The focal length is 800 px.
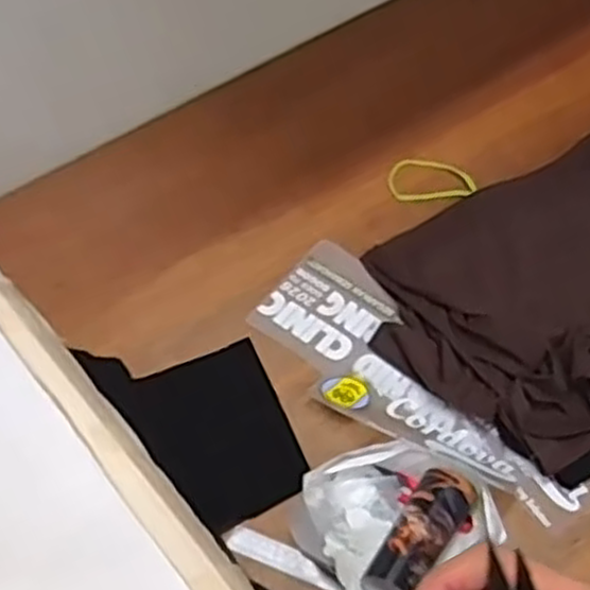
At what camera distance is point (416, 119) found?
1.125m

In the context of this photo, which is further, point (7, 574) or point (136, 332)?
point (136, 332)

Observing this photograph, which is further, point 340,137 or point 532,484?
point 340,137

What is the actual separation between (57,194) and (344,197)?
0.360 m

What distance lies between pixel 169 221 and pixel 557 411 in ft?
1.726

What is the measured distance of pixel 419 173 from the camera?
105.1 centimetres

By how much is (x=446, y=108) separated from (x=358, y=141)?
13.2cm

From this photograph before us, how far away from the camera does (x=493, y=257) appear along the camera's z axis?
0.948m

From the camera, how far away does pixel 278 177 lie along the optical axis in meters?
1.081

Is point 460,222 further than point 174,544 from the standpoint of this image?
Yes

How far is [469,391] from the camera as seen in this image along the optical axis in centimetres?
83.9

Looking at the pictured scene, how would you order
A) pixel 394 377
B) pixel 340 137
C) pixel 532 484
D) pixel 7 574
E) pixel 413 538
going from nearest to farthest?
pixel 7 574 → pixel 413 538 → pixel 532 484 → pixel 394 377 → pixel 340 137

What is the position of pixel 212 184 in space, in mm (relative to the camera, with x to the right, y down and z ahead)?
(-96, -134, 1076)

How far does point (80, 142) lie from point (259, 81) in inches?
10.61

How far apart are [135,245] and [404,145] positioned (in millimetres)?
370

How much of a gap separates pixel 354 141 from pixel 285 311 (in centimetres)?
29.2

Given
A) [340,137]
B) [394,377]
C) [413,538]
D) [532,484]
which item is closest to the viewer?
[413,538]

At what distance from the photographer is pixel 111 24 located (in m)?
1.173

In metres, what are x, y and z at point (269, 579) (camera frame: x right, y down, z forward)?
(-0.026, 0.278, 0.763)

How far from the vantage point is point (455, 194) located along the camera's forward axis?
102.3cm

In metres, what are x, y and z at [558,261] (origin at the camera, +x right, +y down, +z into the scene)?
(0.319, -0.042, 0.947)

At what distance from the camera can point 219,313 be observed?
952 millimetres

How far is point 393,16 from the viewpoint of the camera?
123.7cm
